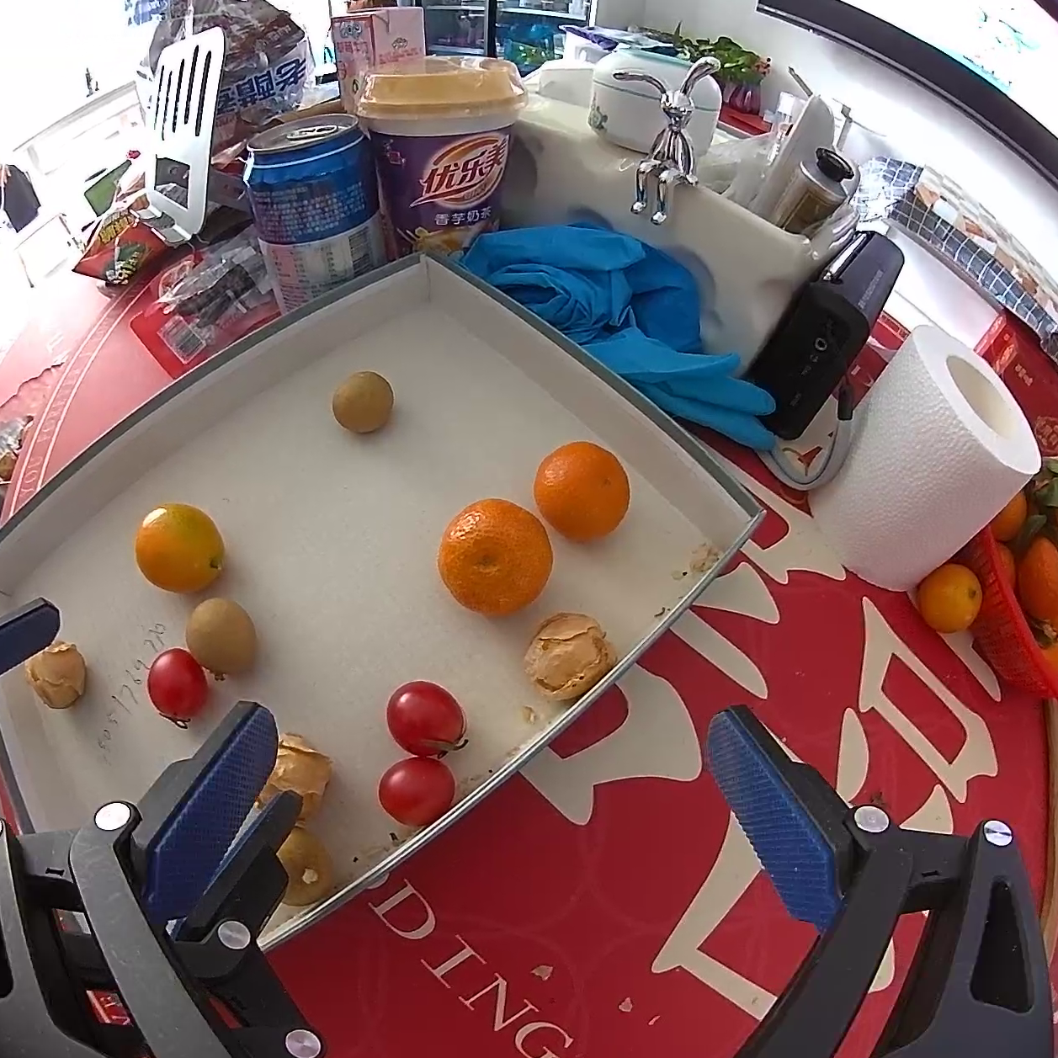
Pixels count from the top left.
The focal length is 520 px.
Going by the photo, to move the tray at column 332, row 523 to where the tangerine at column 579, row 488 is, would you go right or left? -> right
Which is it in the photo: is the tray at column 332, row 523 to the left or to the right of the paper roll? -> left
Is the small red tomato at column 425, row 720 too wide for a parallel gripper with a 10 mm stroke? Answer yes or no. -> yes
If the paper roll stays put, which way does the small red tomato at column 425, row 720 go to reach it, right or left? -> right
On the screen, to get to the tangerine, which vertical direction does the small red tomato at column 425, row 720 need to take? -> up
